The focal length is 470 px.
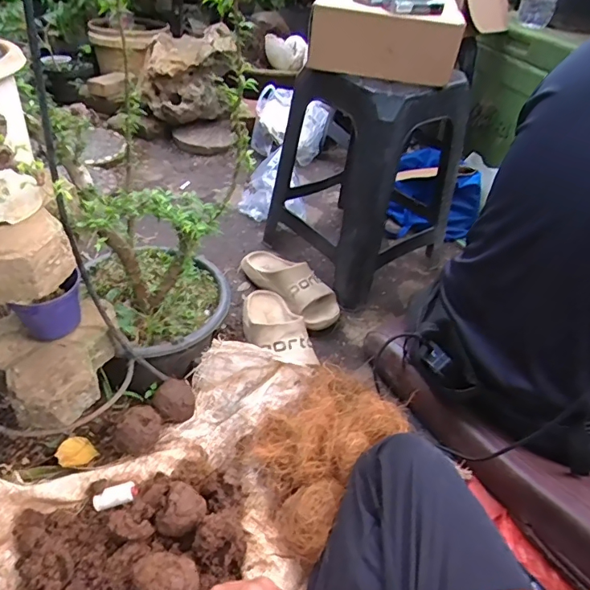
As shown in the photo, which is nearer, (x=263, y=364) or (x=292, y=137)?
(x=263, y=364)

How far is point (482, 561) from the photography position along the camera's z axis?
19.37 inches

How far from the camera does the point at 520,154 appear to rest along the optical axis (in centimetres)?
59.6

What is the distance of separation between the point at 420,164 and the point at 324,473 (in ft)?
3.370

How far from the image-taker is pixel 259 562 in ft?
1.937

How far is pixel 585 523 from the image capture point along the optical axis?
0.603 m

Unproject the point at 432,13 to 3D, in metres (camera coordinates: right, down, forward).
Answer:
(0.244, -0.501, 0.838)

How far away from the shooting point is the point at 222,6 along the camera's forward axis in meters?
1.850

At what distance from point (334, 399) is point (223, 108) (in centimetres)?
126.0

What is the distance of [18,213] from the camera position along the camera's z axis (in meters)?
0.509

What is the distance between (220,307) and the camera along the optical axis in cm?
84.6

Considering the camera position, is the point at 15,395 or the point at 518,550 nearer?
the point at 15,395

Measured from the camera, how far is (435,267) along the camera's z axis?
1181mm

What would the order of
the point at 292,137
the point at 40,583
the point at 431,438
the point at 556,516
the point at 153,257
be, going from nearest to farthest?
the point at 40,583
the point at 556,516
the point at 431,438
the point at 153,257
the point at 292,137

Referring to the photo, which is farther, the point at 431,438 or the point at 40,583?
the point at 431,438

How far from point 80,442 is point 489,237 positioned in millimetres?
671

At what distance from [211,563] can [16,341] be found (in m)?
0.394

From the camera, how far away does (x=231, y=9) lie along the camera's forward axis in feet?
6.094

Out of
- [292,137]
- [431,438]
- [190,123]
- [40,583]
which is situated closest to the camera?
[40,583]

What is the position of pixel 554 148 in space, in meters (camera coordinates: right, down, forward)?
(0.321, -0.182, 0.584)

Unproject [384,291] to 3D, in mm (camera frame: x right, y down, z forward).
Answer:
(206, -8, 1083)

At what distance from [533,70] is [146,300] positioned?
1083 millimetres

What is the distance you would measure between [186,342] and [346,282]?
36.8 centimetres
